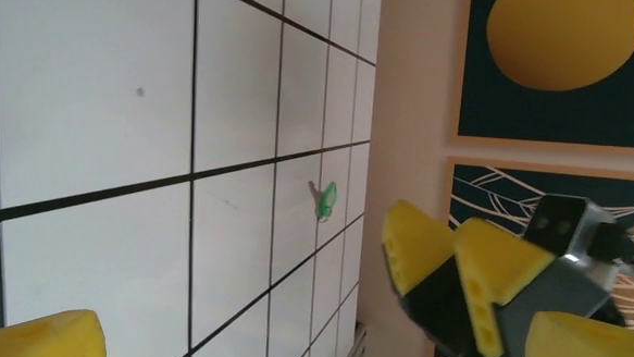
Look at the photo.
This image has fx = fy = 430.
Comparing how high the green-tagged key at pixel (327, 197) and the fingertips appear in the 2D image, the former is higher.
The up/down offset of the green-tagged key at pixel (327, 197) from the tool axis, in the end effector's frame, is 141mm down.
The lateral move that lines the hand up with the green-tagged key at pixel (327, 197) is 16mm to the right.
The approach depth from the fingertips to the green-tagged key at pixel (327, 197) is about 309mm.
